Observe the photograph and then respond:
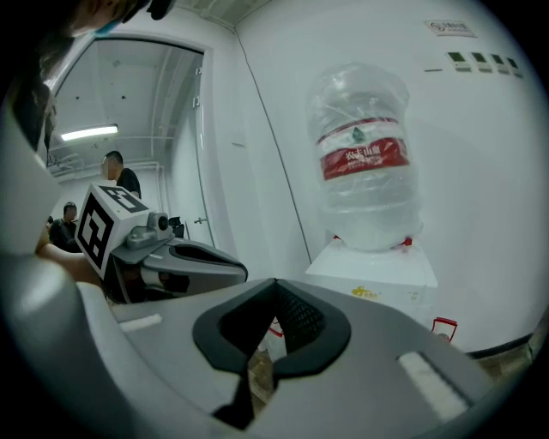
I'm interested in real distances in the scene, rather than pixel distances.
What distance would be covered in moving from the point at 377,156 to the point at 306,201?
0.389 metres

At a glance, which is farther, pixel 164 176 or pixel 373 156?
pixel 164 176

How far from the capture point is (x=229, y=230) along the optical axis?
0.661 metres

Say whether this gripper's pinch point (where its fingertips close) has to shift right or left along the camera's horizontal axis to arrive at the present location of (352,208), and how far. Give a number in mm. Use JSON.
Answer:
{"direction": "right", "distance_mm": 169}

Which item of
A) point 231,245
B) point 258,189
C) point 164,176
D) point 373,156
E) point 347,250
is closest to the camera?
point 373,156

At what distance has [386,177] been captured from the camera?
0.191 m

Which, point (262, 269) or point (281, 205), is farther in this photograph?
point (262, 269)

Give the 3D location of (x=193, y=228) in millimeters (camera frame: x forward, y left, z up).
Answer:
(2020, 1437, -206)

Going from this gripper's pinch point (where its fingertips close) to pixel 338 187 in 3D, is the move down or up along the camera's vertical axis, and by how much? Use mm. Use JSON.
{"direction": "up", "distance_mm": 117}

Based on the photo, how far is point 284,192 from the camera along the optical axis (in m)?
0.649

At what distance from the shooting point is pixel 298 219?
621 mm

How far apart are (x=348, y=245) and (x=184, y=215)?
9.423 feet

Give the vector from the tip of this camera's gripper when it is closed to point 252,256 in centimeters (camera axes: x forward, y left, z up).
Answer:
(64.2, 13.5, -18.7)

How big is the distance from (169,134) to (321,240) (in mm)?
3996

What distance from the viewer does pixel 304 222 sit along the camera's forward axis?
60.3cm

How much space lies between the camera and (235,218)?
688 millimetres

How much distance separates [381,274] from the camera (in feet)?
0.693

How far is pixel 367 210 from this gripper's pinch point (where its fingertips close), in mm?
237

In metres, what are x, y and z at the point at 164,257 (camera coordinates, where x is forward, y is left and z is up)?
(0.095, 0.103, -0.038)

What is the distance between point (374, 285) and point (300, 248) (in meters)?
0.448

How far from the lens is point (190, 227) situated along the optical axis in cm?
215.4

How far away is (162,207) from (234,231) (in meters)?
4.296

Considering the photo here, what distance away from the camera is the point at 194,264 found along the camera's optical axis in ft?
0.341

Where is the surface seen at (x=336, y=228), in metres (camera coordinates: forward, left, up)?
(0.324, -0.159, -0.031)

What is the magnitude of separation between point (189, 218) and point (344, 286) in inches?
100.20

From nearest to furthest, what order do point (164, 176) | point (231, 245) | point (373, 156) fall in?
point (373, 156) → point (231, 245) → point (164, 176)

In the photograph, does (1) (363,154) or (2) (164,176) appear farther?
(2) (164,176)
